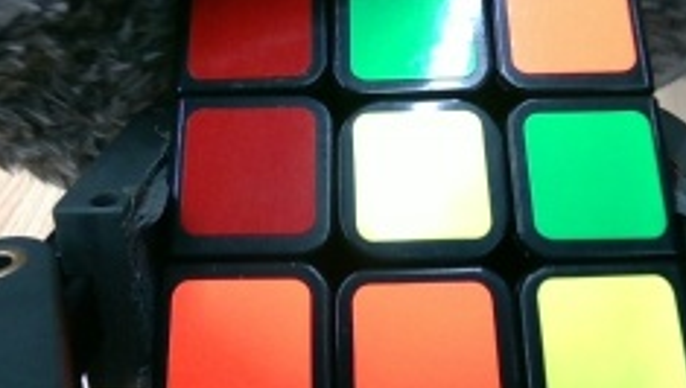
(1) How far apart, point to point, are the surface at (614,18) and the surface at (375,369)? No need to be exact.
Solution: About 5 cm
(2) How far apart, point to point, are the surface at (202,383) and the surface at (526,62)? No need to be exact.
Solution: About 5 cm
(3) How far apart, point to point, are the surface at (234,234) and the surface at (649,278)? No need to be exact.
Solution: About 5 cm
